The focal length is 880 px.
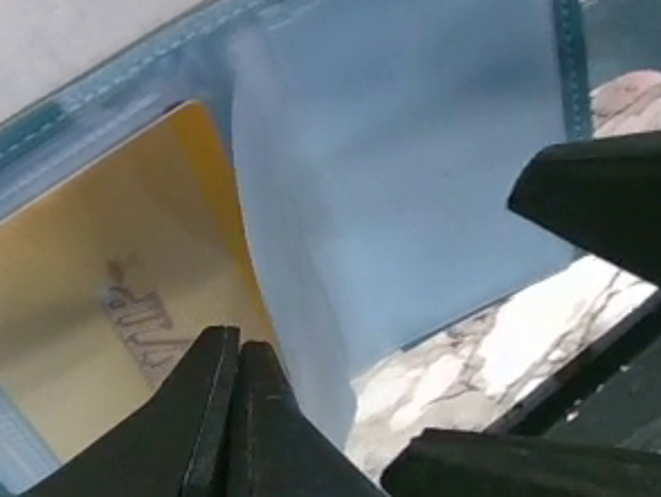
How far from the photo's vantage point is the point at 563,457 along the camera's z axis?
10.4cm

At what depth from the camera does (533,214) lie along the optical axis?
161mm

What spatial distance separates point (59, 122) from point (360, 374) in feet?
0.35

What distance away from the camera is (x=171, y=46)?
0.15 m

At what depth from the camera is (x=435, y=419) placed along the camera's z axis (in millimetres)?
257

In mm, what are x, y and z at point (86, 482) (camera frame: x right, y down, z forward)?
(-23, 22, 82)

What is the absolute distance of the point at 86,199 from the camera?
0.467 ft

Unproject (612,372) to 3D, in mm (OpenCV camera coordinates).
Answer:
(97, 43, 311)

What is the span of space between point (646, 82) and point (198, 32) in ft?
0.45

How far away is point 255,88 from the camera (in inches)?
6.21

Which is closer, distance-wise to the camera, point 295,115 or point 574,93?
point 295,115

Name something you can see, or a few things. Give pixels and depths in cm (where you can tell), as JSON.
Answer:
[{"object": "gold credit card", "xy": [82, 295], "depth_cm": 15.0}, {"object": "clear plastic leaf", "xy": [387, 185]}]

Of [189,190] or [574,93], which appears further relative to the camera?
[574,93]

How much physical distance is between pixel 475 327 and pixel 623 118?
68 mm

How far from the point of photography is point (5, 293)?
0.466 ft

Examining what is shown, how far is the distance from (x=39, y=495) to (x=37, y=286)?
0.233ft

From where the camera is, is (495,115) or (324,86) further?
(495,115)

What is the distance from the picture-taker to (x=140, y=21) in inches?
5.80
